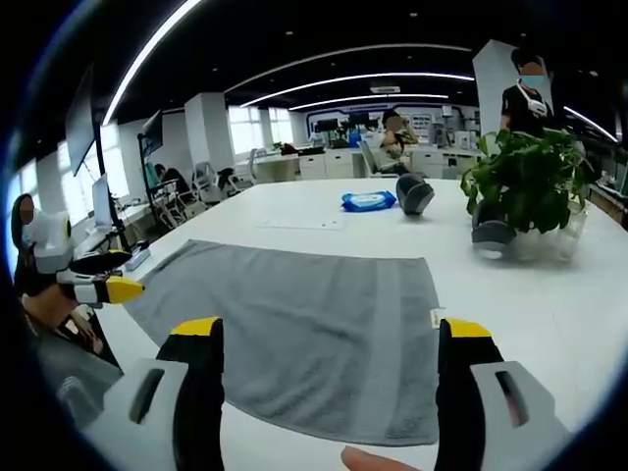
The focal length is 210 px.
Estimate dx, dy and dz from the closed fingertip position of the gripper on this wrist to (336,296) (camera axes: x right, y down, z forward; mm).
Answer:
(7, 57, 204)

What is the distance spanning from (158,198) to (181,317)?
2320mm

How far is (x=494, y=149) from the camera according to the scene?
0.402 meters

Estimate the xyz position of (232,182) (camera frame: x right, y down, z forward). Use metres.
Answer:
(-1.457, -0.737, 2.976)

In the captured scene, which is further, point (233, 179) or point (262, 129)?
point (262, 129)

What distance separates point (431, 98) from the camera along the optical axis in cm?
487.7

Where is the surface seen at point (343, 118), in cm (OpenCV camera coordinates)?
(60.4, -351.7, 592.0)

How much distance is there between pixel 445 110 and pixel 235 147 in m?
6.163

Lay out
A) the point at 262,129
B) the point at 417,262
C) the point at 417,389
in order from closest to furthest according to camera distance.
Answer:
the point at 417,389
the point at 417,262
the point at 262,129

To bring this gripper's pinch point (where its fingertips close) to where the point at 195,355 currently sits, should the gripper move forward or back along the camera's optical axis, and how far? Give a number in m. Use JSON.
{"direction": "back", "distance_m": 0.067}

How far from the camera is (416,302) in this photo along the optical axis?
28.9cm

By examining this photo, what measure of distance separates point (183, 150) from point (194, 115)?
3.140 feet

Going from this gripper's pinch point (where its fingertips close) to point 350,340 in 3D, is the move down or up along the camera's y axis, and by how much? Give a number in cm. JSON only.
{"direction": "down", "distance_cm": 9.4}

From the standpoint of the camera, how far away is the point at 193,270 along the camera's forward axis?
0.442m

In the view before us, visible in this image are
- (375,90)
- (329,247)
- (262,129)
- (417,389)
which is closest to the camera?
(417,389)

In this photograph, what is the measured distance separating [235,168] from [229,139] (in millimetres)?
1604

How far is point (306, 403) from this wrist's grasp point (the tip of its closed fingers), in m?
0.148

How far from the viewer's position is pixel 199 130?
11.970ft

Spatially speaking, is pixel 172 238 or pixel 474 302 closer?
pixel 474 302

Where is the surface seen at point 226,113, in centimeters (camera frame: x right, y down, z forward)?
(-242.0, -283.7, 410.2)

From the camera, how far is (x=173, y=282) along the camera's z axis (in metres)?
0.397

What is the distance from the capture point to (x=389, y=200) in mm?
658

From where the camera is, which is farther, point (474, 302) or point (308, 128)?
point (308, 128)

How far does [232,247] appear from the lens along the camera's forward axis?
0.535m

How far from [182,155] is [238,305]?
530.9 cm

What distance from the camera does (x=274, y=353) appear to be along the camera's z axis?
0.237m

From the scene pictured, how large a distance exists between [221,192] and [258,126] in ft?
11.634
